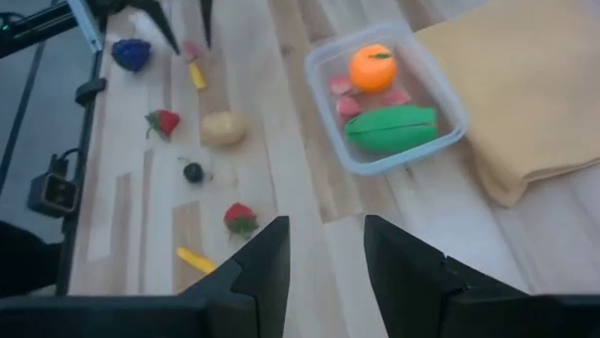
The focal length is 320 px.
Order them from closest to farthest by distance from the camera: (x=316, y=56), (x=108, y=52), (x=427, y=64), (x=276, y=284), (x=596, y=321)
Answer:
(x=596, y=321) < (x=276, y=284) < (x=427, y=64) < (x=316, y=56) < (x=108, y=52)

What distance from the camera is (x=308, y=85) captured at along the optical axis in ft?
1.40

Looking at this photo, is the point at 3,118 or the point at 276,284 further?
the point at 3,118

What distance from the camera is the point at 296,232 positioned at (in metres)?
0.34

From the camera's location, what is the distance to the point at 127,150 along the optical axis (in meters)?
0.46

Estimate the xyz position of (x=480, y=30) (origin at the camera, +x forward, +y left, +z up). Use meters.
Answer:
(0.370, -0.207, 0.159)

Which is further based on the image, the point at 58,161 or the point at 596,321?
the point at 58,161

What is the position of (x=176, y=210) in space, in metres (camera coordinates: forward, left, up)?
(0.394, 0.152, -0.051)

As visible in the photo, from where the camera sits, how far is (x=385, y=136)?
32.1cm

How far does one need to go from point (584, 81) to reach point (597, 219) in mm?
132

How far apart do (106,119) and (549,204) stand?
22.94 inches

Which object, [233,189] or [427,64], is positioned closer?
[427,64]

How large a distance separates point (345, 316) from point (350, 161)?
143mm

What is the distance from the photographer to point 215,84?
18.72 inches

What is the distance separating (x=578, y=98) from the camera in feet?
1.00

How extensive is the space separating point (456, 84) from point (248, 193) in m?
0.25

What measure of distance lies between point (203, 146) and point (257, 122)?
80 mm

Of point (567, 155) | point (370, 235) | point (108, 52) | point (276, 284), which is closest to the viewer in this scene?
point (276, 284)

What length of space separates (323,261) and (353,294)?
4.2 cm

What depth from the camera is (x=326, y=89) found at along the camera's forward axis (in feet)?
1.29

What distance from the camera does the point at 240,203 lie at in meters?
0.38

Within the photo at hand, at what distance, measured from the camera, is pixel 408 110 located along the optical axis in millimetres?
319

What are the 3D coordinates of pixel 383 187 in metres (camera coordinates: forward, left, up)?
(0.339, -0.088, -0.019)
